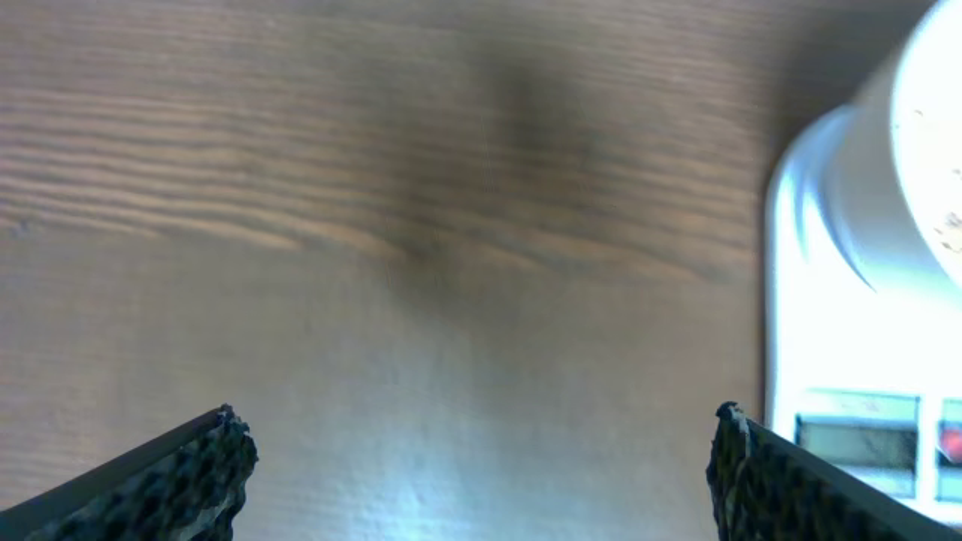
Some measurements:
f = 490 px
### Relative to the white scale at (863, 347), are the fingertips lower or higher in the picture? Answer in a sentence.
In the picture, the fingertips appear lower than the white scale at (863, 347).

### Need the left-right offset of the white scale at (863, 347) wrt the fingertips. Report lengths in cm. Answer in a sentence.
The lateral move that lines the hand up with the white scale at (863, 347) is 19.4 cm right.

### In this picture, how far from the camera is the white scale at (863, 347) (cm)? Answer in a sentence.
Measured from the camera, the white scale at (863, 347) is 24.6 cm away.

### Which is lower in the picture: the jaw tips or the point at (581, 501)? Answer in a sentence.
The point at (581, 501) is lower in the picture.

